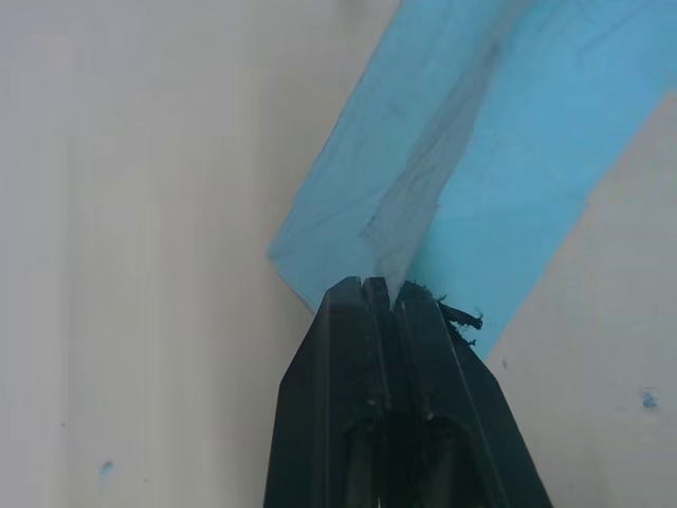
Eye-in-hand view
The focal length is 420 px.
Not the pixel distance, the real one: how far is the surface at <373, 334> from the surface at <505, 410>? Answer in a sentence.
The segment joining the surface at <373, 334> and the surface at <505, 410> has a length of 2.3cm.
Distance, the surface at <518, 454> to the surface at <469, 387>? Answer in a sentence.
A straight line from the surface at <518, 454> to the surface at <469, 387> would be 1.1cm long.
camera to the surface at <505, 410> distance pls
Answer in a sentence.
Relative to the camera, the surface at <505, 410> sits at a depth of 6.2cm.
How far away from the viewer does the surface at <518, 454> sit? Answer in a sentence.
The camera sees the surface at <518, 454> at a depth of 5.7cm.
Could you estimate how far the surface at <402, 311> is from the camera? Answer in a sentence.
The surface at <402, 311> sits 7.3cm from the camera.
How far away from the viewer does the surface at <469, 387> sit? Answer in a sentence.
From the lens, the surface at <469, 387> is about 6.2cm away.
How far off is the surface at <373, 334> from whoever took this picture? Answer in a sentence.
The depth of the surface at <373, 334> is 6.8cm.
